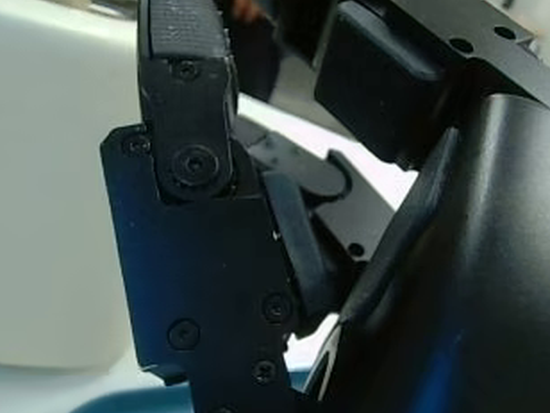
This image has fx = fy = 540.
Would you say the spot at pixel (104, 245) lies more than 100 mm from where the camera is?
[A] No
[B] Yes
[B]
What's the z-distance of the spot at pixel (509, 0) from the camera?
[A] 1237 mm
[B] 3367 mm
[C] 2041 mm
[B]
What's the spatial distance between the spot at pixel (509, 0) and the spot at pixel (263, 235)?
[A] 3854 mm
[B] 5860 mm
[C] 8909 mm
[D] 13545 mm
[A]
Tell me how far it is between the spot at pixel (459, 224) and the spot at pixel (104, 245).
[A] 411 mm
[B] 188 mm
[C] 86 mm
[B]
